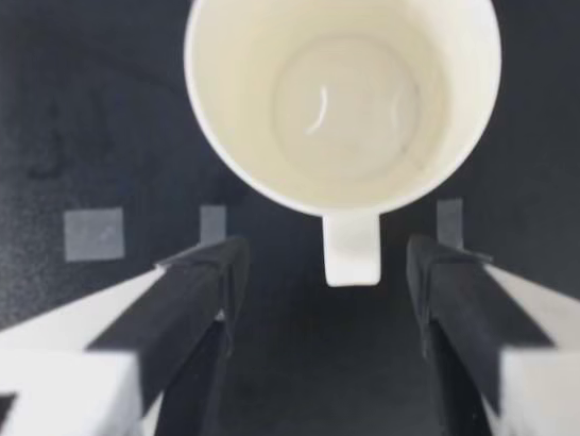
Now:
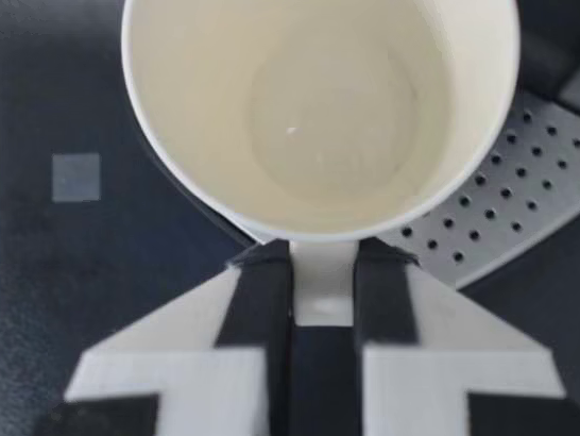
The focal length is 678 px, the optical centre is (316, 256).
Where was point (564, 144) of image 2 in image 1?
out of view
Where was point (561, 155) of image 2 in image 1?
out of view
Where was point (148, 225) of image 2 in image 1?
out of view
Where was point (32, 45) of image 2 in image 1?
out of view
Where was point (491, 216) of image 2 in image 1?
out of view
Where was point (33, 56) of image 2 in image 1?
out of view
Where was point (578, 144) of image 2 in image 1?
out of view
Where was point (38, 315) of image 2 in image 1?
out of view
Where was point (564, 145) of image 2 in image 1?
out of view
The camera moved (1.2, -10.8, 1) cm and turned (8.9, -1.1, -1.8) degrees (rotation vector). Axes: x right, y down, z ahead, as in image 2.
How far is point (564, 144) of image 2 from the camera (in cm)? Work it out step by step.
In image 1: out of view, so can't triangulate
Depth ≈ 22.3 cm
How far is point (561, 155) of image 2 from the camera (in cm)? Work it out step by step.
In image 1: out of view, so can't triangulate
Depth ≈ 22.3 cm
